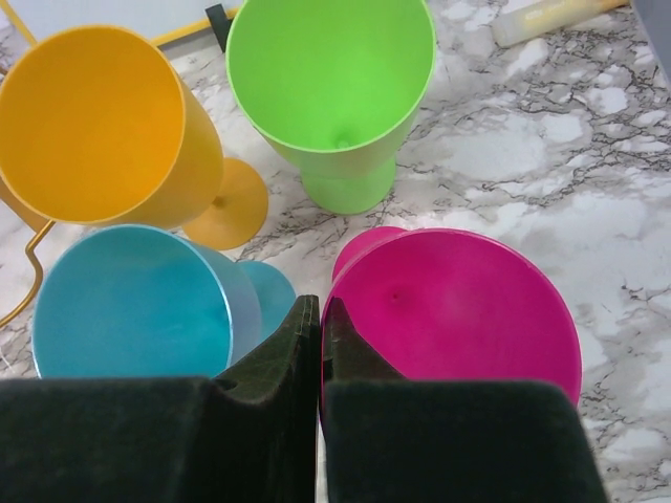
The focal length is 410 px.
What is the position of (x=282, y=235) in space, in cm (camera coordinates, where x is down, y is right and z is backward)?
(-1.5, -4.4, -32.5)

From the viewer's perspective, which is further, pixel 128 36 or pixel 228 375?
pixel 128 36

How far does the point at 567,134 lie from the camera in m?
0.319

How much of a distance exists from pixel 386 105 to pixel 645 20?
25.6cm

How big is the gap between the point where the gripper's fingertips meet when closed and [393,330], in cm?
3.7

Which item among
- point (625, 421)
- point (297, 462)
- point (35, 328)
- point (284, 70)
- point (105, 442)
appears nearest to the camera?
point (105, 442)

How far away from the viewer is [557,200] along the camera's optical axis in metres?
0.315

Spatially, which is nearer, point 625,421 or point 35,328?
point 35,328

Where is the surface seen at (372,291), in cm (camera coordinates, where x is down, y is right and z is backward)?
(1.5, 1.4, -16.4)

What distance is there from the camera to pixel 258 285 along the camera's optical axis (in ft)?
1.049

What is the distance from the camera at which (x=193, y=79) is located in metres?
0.340

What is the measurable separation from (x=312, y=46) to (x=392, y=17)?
46mm

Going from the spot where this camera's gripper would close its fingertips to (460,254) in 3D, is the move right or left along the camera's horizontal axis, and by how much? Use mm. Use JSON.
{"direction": "right", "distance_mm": 50}

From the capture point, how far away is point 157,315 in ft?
0.732

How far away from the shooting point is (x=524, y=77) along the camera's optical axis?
32.4 cm

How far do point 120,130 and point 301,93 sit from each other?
10.0cm

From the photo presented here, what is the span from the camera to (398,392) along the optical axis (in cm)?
3.2

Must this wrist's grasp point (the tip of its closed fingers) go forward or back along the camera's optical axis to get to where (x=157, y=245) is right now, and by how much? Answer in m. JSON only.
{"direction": "forward", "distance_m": 0.037}

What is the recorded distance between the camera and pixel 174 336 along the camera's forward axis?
230 millimetres

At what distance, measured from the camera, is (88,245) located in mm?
165

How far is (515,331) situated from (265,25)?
6.41 inches

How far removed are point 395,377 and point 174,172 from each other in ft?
0.424

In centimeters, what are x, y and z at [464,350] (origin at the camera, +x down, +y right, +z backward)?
(3.8, 5.0, -16.1)

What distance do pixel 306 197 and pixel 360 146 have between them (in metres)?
0.173

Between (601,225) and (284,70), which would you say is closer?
(284,70)

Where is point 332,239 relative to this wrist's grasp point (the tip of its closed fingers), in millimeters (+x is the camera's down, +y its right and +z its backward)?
(-31, 1, -174)

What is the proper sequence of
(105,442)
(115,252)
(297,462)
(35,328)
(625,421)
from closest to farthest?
(105,442) → (297,462) → (35,328) → (115,252) → (625,421)
